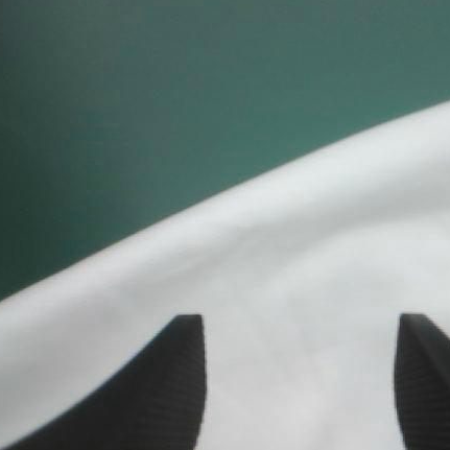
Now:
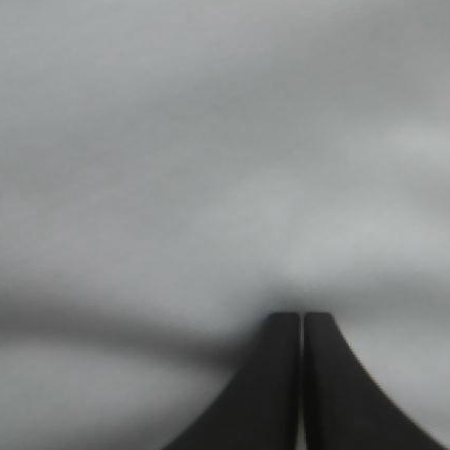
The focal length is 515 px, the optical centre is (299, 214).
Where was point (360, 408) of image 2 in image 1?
on the gripper
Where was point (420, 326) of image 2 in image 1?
out of view
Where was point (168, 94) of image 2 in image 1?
out of view
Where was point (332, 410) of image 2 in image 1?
on the gripper
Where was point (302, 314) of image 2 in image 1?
on the gripper
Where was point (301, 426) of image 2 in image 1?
on the gripper
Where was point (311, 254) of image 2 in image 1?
out of view
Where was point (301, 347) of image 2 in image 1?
on the gripper
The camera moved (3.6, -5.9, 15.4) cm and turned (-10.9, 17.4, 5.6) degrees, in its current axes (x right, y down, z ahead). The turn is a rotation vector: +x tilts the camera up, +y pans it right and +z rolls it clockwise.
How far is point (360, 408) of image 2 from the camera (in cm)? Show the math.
Same point in image 1: it moves with the camera, so can't triangulate
Depth by eye: about 7.8 cm
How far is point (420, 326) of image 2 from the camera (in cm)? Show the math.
Same point in image 1: out of view, so can't triangulate
Depth by eye: about 14.0 cm
